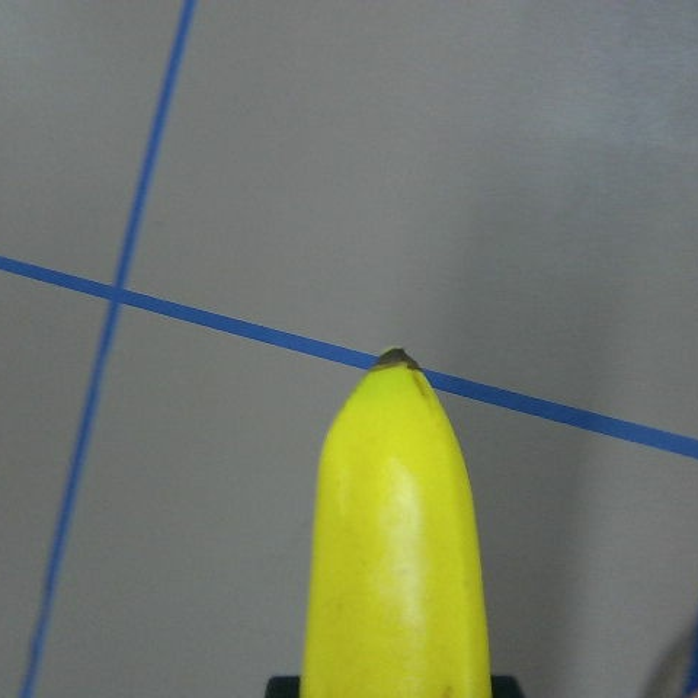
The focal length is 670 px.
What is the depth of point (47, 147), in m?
0.519
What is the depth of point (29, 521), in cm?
49.7
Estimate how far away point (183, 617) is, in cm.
45.0
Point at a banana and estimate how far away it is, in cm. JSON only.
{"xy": [396, 604], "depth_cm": 13.2}
